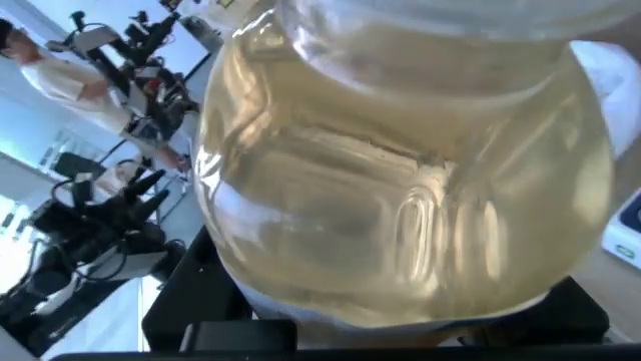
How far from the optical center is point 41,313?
65.1cm

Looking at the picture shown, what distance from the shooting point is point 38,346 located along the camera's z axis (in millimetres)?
643
